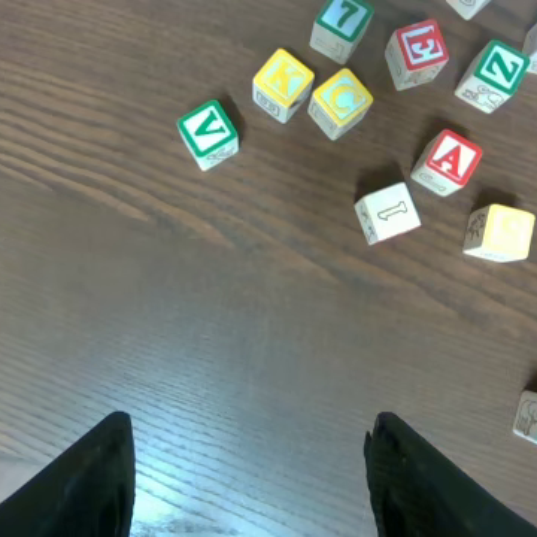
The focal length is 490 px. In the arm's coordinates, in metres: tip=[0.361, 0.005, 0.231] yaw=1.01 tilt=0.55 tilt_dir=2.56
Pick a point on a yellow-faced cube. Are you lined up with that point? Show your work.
Yellow-faced cube: at (500, 230)
Spot straight below the gripper: (239, 352)
Gap right in the image ≈ 0.164 m
Gap up in the image ≈ 0.081 m
Image right, in the arm's axes = (cos(yaw), sin(yaw)) = (cos(1.01), sin(1.01)) = (0.532, 0.847)
Image up, in the arm's axes = (-sin(yaw), cos(yaw)) = (-0.847, 0.532)
Move = gap right × image right + gap up × image up = 0.164 × (0.532, 0.847) + 0.081 × (-0.847, 0.532) = (0.019, 0.182) m
Goal = tip + move = (0.361, 0.005) + (0.019, 0.182) = (0.380, 0.187) m
Length of the move = √(0.019² + 0.182²) = 0.183 m
Lined up (within 0.02 m)? 0.183 ≥ 0.02, so no
